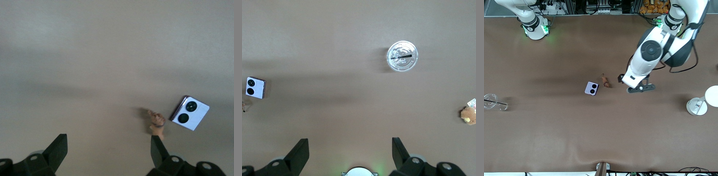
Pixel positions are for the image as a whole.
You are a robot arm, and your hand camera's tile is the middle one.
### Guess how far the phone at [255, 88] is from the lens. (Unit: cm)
62.2 centimeters

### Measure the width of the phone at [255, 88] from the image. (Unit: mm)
83 millimeters

